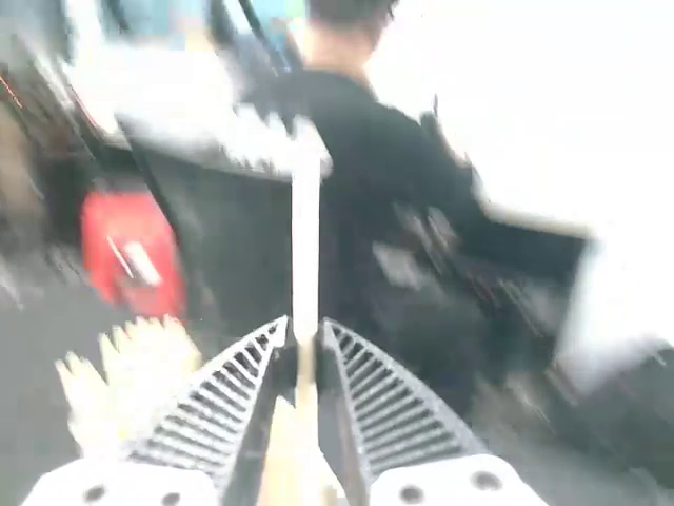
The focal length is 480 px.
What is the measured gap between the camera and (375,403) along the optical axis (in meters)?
0.094

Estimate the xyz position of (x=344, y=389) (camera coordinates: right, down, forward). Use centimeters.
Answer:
(0.3, 2.9, 9.8)

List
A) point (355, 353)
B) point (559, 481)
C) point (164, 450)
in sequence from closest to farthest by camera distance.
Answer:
1. point (164, 450)
2. point (355, 353)
3. point (559, 481)

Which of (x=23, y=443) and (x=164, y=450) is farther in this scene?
(x=23, y=443)

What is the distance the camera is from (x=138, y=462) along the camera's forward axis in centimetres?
7.7

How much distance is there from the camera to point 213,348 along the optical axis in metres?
0.588

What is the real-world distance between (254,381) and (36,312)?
642 mm

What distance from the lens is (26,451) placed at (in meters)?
0.426

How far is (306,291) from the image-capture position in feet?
0.446

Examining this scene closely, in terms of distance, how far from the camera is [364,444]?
0.282 feet

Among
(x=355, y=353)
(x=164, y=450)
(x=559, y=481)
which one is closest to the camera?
(x=164, y=450)

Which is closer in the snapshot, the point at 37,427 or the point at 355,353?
the point at 355,353

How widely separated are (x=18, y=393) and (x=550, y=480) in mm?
524

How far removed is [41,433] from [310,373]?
0.431 meters

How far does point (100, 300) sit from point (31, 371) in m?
0.151

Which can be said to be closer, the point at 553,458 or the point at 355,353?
the point at 355,353

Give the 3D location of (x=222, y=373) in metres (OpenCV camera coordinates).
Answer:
(-0.023, 0.027, 0.100)

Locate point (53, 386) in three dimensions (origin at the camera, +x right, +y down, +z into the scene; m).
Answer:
(-0.290, 0.146, 0.502)

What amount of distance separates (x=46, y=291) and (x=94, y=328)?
0.129 m

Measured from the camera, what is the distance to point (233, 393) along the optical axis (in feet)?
0.311

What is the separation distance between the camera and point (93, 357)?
551 millimetres

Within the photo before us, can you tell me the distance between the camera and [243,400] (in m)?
0.094

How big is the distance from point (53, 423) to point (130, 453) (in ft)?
1.521
